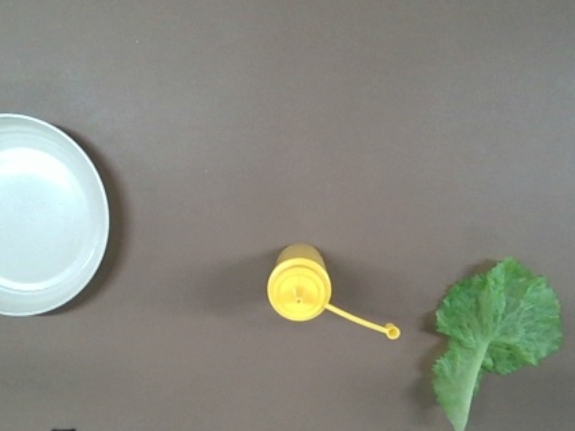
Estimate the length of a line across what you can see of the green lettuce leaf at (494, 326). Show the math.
Actual size ≈ 14.6 cm
Opposite edges: (432, 381), (546, 281)
Apparent size = sqrt((546 - 432)^2 + (381 - 281)^2) = 152 px
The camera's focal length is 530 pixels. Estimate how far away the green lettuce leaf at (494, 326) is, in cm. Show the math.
Depth = focal length * actual size / apparent size = 530 * 14.6 / 152 = 50.9 cm
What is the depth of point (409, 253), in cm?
52.2
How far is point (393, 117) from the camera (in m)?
0.506
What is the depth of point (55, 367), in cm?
55.9
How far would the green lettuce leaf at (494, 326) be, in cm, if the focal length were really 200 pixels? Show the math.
Depth = focal length * actual size / apparent size = 200 * 14.6 / 152 = 19.2 cm
